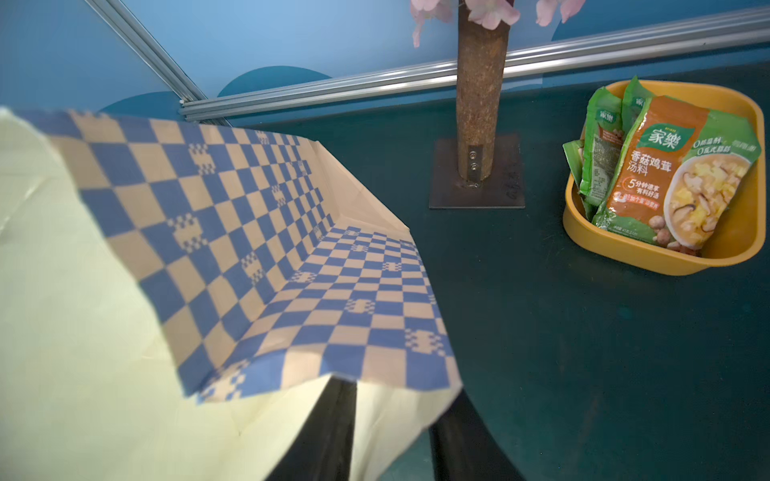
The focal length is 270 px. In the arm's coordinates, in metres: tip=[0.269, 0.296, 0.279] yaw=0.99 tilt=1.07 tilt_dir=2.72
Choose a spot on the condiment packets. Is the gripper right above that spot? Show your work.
Condiment packets: pixel (674, 175)
Where the gripper would land: (386, 380)
Offset right in the picture ≈ 0.269 m
Offset up in the picture ≈ 0.197 m
Picture right, in the arm's axes = (cos(yaw), sin(yaw)) = (cos(0.99), sin(0.99)) = (0.549, 0.836)
Picture up, in the arm's axes = (-sin(yaw), cos(yaw)) = (-0.836, 0.549)
Move = offset right × picture right + offset up × picture up = 0.269 × (0.549, 0.836) + 0.197 × (-0.836, 0.549) = (-0.017, 0.333) m
Goal = tip + move = (0.269, 0.296) + (-0.017, 0.333) = (0.252, 0.629) m
Distance to move = √((-0.017)² + 0.333²) = 0.333 m
Lined up (within 0.02 m)? 0.333 ≥ 0.02, so no
